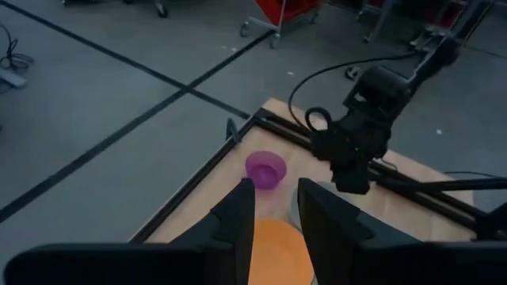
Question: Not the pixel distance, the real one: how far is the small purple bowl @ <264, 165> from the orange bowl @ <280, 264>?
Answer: roughly 11.9 inches

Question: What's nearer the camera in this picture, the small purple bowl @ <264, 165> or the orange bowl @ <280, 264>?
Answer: the orange bowl

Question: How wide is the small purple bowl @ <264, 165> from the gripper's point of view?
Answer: roughly 4.6 inches

